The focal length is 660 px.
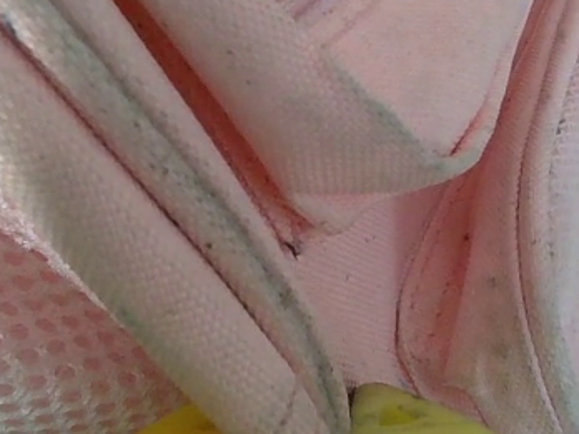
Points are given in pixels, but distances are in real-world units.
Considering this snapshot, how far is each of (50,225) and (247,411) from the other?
0.026 m

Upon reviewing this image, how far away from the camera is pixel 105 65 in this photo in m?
0.064

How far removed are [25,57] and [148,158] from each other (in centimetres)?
1.4

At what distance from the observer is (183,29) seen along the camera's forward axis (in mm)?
73

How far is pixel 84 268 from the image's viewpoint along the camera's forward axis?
0.204 ft

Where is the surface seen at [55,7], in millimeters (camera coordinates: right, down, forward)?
(-22, -20, 61)

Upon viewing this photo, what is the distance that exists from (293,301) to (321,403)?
1.2 centimetres

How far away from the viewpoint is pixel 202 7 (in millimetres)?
72

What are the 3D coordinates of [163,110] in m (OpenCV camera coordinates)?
(-0.013, -0.011, 0.066)

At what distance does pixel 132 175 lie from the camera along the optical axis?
0.065 m

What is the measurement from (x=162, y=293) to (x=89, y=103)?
1.9cm

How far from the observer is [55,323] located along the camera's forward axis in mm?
80

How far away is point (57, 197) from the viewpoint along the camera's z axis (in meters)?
0.060

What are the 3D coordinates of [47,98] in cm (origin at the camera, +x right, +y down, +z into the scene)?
(-2.2, -1.1, 6.0)

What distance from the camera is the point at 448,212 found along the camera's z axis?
0.138 metres

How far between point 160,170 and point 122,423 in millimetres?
37

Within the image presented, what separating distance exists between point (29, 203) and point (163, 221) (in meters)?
0.013

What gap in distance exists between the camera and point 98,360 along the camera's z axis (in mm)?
81
